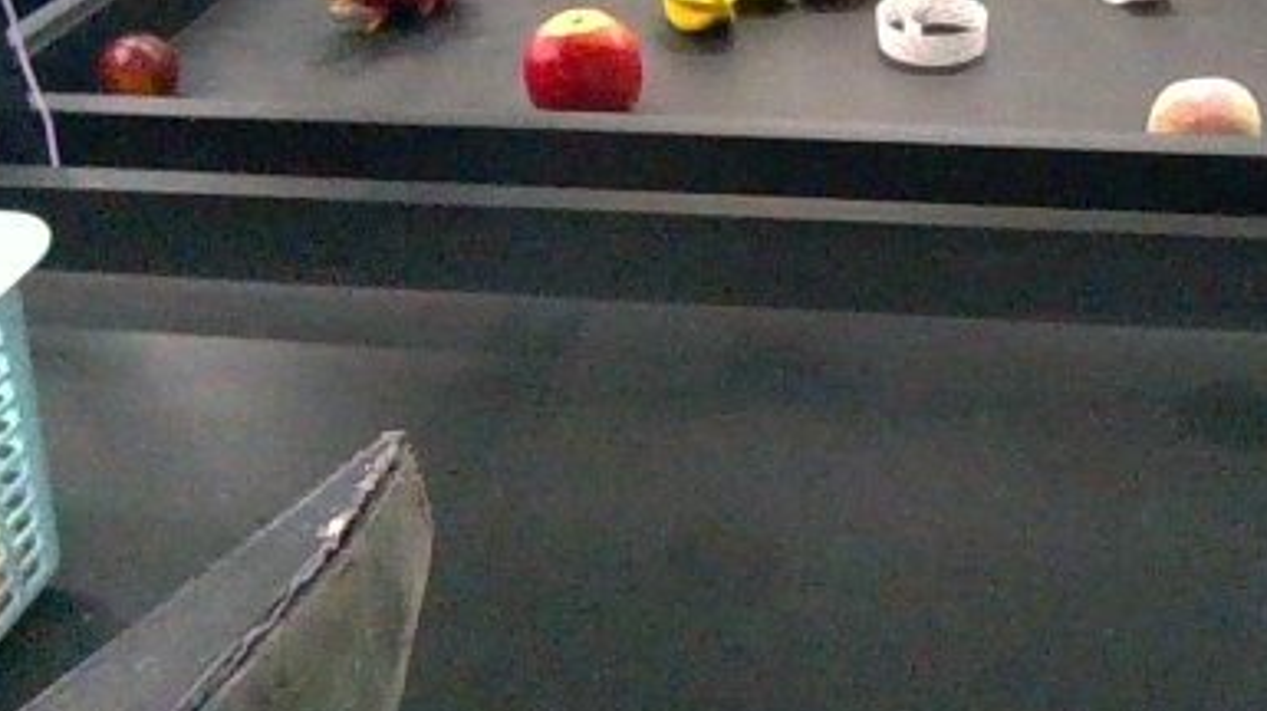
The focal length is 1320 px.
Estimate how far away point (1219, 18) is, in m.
1.200
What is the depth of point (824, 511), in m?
0.690
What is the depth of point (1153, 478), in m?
0.703
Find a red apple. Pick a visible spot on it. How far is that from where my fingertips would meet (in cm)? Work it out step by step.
Where the fingertips would meet: at (930, 464), depth: about 10.0 cm
Red apple: at (580, 54), depth: about 103.8 cm
Ahead = object depth - fingertip depth = 103.8 - 10.0 = 93.8 cm
Right of the fingertips: about -20.3 cm
Down from the fingertips: about -11.4 cm
Straight-line distance = sqrt(ahead^2 + right^2 + down^2) = sqrt(93.8^2 + (-20.3)^2 + (-11.4)^2) = 96.6 cm
